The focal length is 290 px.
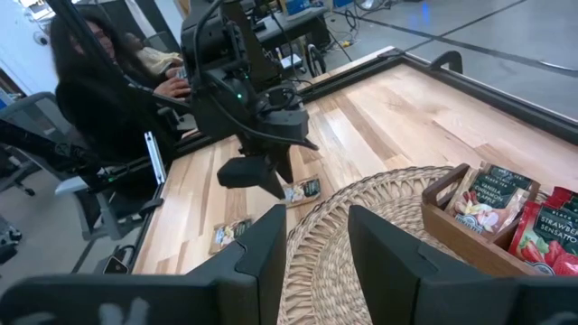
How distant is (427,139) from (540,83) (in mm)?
2122

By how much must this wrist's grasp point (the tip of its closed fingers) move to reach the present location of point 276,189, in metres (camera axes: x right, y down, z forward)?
(-0.031, 0.019, 0.346)

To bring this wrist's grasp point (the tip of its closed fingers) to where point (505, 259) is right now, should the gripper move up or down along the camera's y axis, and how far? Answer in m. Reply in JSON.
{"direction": "down", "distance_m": 0.067}

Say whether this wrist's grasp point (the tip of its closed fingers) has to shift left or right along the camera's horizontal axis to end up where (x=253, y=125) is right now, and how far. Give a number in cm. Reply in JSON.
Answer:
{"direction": "left", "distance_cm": 5.9}

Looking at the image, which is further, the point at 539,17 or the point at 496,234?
the point at 539,17

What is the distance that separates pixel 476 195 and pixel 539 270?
89 millimetres

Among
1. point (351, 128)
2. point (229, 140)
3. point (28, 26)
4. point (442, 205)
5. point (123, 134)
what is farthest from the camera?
point (28, 26)

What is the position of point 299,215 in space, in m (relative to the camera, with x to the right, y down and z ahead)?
(0.016, 0.084, 0.485)

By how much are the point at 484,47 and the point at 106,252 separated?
3.64 meters

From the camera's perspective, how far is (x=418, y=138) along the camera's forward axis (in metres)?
0.53

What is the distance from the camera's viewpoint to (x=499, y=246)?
0.29 metres

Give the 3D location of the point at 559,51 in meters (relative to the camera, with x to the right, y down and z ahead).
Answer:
(2.014, -0.843, 2.165)

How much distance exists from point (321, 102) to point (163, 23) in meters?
4.19

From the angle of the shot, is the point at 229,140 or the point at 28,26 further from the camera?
the point at 28,26

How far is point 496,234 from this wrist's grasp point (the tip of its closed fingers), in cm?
27.5

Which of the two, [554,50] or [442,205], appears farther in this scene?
[554,50]

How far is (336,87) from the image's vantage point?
82.9cm

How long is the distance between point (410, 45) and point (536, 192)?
344.6 cm

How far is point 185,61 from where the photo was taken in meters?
0.37

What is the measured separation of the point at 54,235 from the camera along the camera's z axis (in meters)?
2.70

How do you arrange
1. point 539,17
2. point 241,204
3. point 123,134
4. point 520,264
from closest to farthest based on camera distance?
point 520,264, point 241,204, point 123,134, point 539,17

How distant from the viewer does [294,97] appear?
2.753 feet

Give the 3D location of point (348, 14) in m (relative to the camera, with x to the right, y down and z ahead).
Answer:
(1.016, -2.616, 5.075)

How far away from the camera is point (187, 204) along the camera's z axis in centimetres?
64.0

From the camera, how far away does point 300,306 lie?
354 millimetres

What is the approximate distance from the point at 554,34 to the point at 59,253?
4480 millimetres

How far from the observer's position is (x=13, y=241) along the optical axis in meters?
2.87
